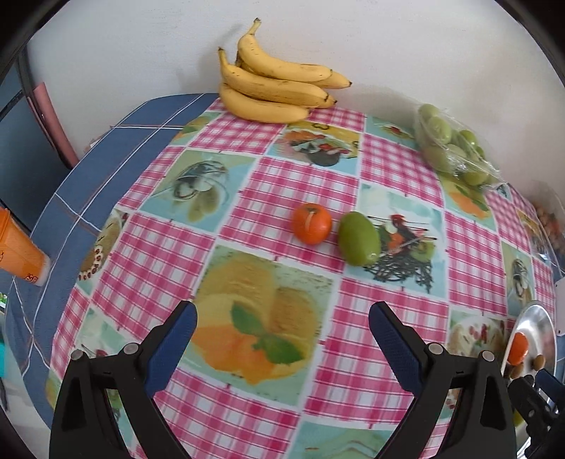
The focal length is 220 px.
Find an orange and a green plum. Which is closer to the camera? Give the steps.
Orange: pixel (310, 219), depth ~ 18.1 cm
Green plum: pixel (438, 128), depth ~ 22.0 cm
Comparison: 18.1 < 22.0
Answer: orange
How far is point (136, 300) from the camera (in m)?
0.175
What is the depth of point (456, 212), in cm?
22.4
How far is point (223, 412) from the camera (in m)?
0.130
